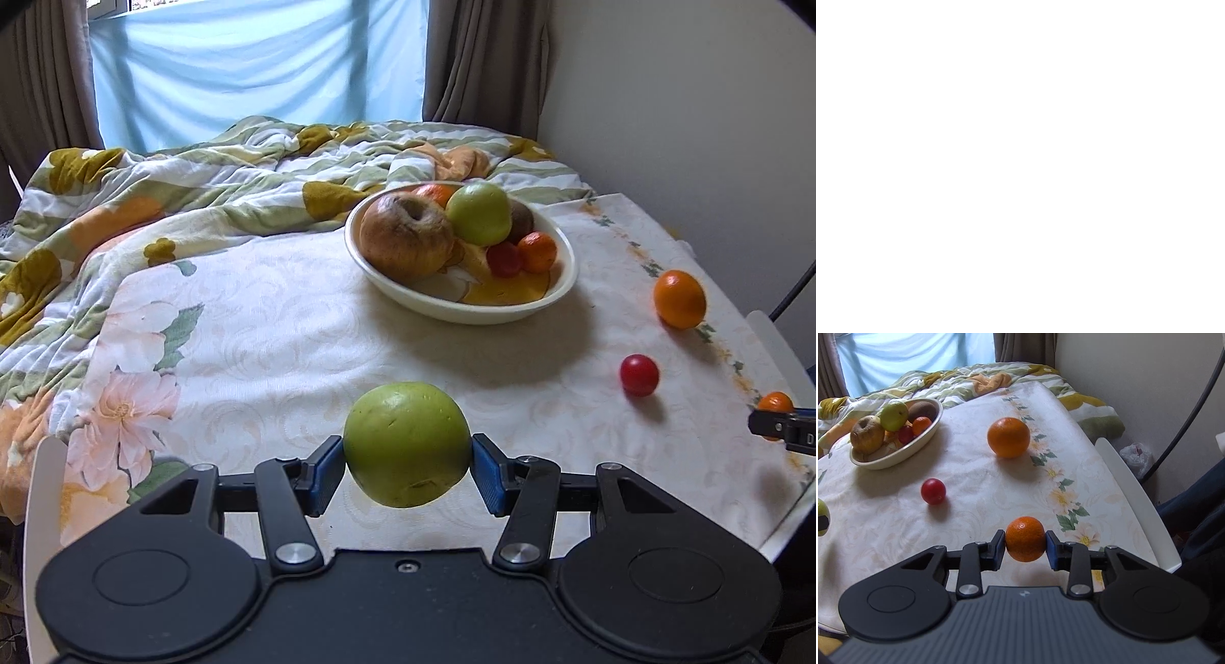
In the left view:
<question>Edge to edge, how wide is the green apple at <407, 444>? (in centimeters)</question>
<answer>4.5cm</answer>
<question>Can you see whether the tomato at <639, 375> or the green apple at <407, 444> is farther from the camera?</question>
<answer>the tomato</answer>
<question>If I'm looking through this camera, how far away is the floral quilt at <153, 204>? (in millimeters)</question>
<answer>637mm</answer>
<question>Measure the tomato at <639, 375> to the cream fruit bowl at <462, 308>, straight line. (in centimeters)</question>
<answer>13.5cm</answer>
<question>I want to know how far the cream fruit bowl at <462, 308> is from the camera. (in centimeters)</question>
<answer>23.5cm</answer>
